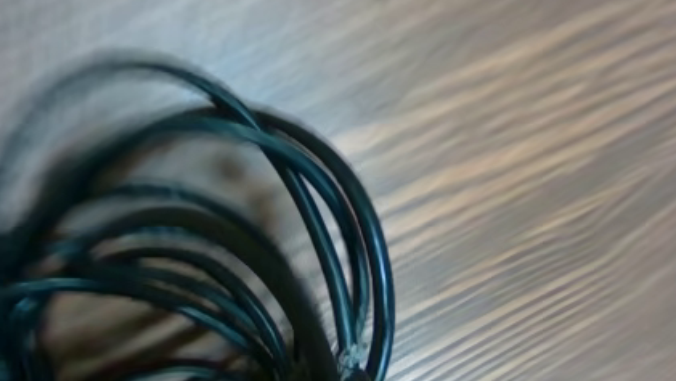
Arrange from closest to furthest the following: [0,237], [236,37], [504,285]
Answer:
[0,237] < [236,37] < [504,285]

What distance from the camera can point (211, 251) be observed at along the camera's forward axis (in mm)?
165

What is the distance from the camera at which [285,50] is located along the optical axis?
0.578 ft

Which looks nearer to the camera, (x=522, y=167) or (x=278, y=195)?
(x=278, y=195)

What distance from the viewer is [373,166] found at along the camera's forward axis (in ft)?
0.598

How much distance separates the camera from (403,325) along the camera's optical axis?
7.21 inches

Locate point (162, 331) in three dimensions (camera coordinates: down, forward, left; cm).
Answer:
(4.4, 16.2, 5.5)

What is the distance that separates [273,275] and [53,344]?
6.9 centimetres

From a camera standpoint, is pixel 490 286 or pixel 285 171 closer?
pixel 285 171

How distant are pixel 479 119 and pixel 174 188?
0.363 feet

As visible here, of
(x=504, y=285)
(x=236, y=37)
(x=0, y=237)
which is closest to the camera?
(x=0, y=237)

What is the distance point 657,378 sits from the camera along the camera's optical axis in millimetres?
210

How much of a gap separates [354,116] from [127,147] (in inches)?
2.92

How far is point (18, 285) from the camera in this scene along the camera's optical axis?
144 mm

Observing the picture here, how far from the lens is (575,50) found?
0.675 ft

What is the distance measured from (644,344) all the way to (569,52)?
4.81 inches

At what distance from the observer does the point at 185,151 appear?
166 millimetres

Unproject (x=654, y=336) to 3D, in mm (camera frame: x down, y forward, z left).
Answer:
(60, 211, -130)

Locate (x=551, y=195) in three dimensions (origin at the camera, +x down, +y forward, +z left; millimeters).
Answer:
(2, 200, -82)

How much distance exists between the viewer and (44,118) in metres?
0.157

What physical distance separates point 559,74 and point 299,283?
12.9 centimetres

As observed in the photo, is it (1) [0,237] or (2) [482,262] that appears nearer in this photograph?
(1) [0,237]
